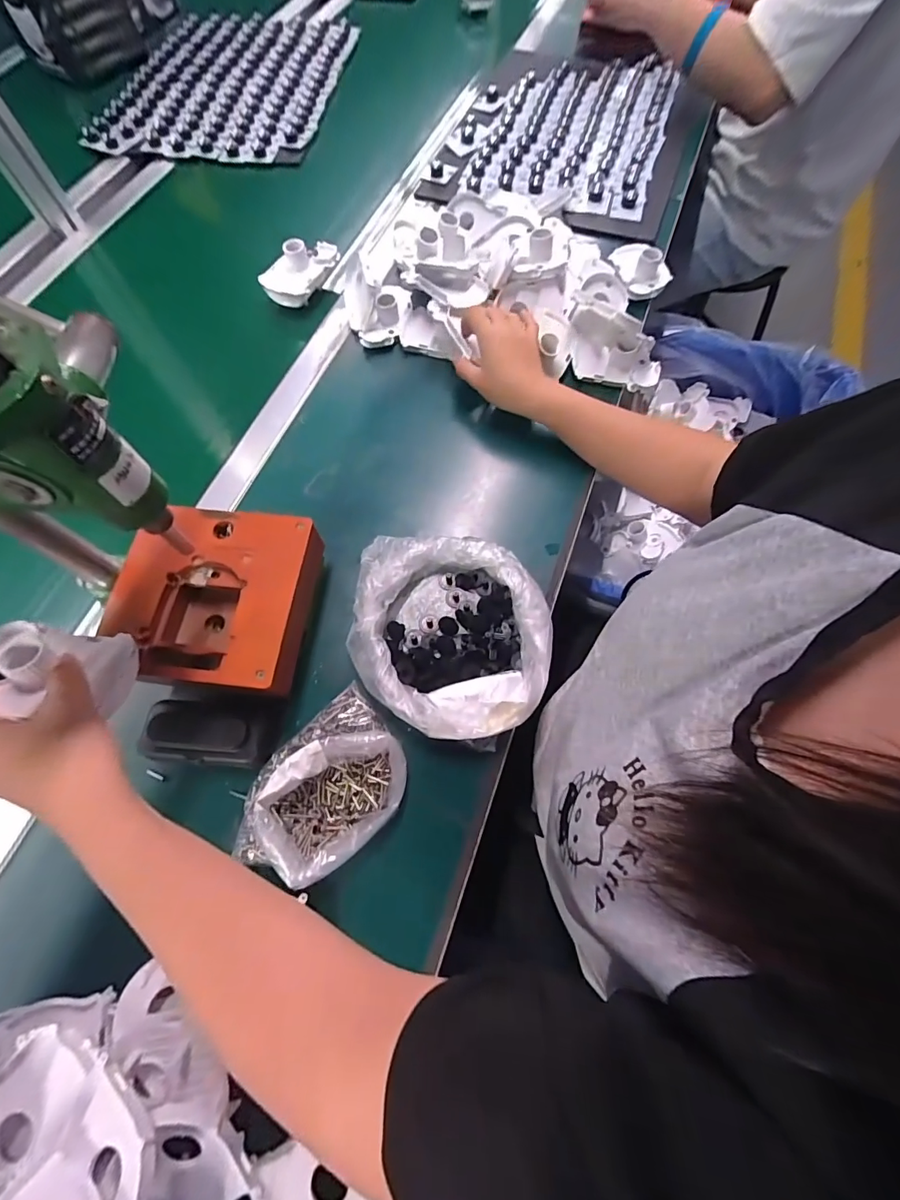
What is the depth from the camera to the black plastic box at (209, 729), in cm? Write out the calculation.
Opposite edges: (144, 724), (277, 737)
Physical span parallel to the image plane ≈ 11.5 cm
Apparent span = √((277 - 144)² + (737 - 724)²) = 134 px
Focal length ≈ 460 px
Distance from the camera = focal length · physical span / apparent span = 460 · 11.5 / 134 = 39.5 cm
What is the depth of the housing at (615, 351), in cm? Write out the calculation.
Opposite edges: (570, 364), (659, 364)
Physical span parallel to the image plane ≈ 10.3 cm
Apparent span = 659 - 570 = 89 px
Distance from the camera = focal length · physical span / apparent span = 460 · 10.3 / 89 = 53.2 cm
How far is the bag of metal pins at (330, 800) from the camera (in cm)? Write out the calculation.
Opposite edges: (239, 860), (386, 725)
Physical span parallel to the image plane ≈ 16.1 cm
Apparent span = √((386 - 239)² + (860 - 725)²) = 200 px
Distance from the camera = focal length · physical span / apparent span = 460 · 16.1 / 200 = 37.0 cm
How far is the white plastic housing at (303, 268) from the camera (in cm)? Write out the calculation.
Opposite edges: (325, 241), (278, 305)
Physical span parallel to the image plane ≈ 10.3 cm
Apparent span = √((325 - 278)² + (305 - 241)²) = 79 px
Distance from the camera = focal length · physical span / apparent span = 460 · 10.3 / 79 = 60.0 cm
